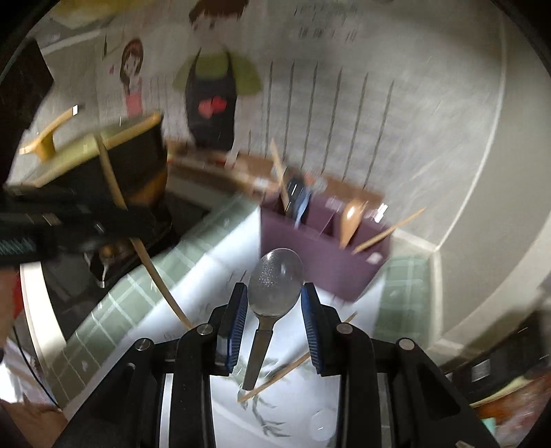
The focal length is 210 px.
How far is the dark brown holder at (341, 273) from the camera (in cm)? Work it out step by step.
True size ~ 17.4 cm
Edges: (260, 211), (379, 269)
Size in pixels = sqrt((379 - 260)**2 + (269 - 211)**2) = 132 px
Distance from the camera = focal length * true size / size in pixels = 210 * 17.4 / 132 = 27.7 cm
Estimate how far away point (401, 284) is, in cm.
31.2
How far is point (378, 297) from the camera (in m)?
0.309
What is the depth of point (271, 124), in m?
0.358
